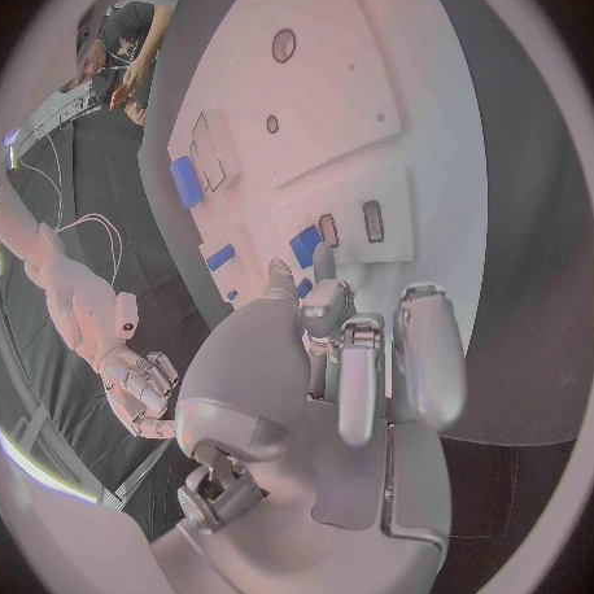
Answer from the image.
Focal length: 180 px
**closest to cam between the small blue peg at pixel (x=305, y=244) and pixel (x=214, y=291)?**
The small blue peg at pixel (x=305, y=244).

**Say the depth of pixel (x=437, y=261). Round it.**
0.10 m.

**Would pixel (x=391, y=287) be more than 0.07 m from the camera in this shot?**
Yes.

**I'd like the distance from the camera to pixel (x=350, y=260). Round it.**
0.14 m.

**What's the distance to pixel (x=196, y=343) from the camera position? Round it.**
1.14 m.

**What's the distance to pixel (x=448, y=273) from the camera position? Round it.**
0.10 m.

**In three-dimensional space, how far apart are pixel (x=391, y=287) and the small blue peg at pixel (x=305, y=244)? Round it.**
0.08 m.

